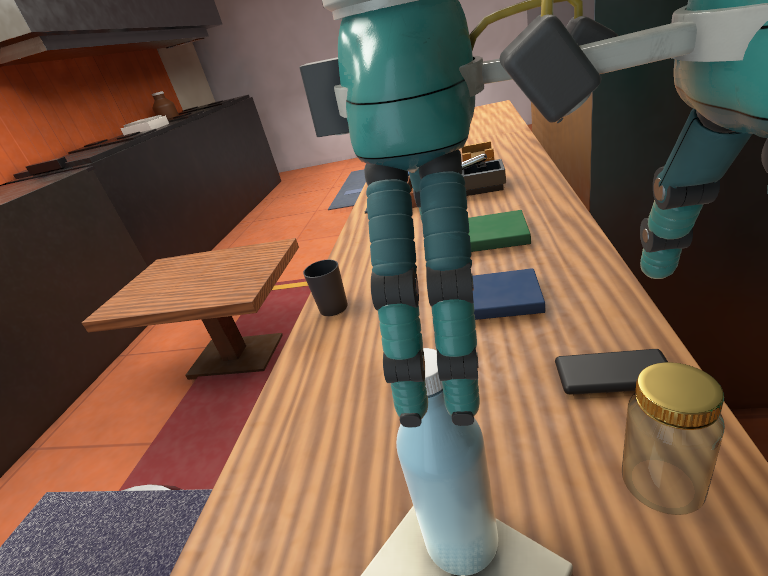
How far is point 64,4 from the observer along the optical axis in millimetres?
2386

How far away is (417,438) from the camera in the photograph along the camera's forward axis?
0.309 metres

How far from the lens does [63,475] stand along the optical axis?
5.448 ft

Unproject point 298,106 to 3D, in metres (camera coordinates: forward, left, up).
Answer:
(4.831, 0.957, 2.032)

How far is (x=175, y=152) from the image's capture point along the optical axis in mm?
3152

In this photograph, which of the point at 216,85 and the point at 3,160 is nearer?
the point at 3,160

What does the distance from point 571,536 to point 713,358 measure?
43.00 inches

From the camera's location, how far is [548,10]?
12.2 cm

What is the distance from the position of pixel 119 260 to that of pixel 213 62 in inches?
128.28

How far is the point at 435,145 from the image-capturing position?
0.541 feet

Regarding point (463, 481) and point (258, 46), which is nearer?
point (463, 481)

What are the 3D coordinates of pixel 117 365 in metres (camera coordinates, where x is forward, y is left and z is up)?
(2.263, 1.397, -0.406)

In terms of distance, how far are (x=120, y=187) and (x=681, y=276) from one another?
2862mm

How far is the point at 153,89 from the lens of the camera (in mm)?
3867

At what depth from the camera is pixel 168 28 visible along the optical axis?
3341mm

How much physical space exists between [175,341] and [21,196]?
949 mm

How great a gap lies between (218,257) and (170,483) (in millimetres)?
955

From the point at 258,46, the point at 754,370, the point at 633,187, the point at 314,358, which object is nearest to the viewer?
the point at 314,358

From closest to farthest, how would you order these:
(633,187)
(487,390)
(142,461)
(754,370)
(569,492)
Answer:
(569,492), (487,390), (633,187), (754,370), (142,461)

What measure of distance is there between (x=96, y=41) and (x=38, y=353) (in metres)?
2.004

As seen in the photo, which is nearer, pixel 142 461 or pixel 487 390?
pixel 487 390

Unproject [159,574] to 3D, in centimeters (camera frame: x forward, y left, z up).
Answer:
(68.7, 35.7, -45.6)

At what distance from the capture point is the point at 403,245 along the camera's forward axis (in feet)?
0.575
